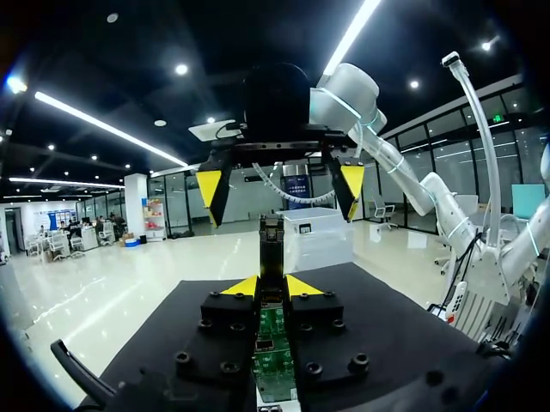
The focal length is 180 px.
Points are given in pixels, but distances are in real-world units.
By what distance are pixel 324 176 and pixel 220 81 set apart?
440.7 centimetres

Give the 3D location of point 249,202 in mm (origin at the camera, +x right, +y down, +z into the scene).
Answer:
(-833, -206, 5477)

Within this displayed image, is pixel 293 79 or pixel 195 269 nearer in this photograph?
pixel 293 79

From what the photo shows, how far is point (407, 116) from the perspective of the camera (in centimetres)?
282.3

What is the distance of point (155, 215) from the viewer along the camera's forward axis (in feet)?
16.679

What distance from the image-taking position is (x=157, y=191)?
5.295m

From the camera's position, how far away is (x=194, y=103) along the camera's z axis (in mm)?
2306

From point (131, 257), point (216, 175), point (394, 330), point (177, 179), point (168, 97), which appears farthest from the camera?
point (177, 179)

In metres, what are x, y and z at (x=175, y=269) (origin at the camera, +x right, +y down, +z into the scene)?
(-1.778, 1.074, 2.696)

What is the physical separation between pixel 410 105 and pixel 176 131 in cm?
476.8

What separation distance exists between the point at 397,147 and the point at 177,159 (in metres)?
5.899

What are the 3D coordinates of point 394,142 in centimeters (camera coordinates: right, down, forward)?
(300.4, -171.8, 370.9)

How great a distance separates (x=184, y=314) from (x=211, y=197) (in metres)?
0.441

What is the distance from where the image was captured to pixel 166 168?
5316 mm

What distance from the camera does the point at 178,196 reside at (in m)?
5.400

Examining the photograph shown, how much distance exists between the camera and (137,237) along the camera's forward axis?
15.153 ft

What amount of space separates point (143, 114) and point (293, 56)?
2.500 meters

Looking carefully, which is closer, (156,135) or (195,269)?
(195,269)

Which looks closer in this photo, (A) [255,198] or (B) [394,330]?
(B) [394,330]

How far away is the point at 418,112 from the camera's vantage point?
2550 mm

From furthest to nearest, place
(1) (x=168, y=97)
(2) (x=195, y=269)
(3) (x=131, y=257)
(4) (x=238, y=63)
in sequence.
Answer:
(3) (x=131, y=257) > (2) (x=195, y=269) > (1) (x=168, y=97) > (4) (x=238, y=63)

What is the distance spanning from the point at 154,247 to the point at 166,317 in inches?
202.15

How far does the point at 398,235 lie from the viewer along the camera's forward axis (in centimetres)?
344.3
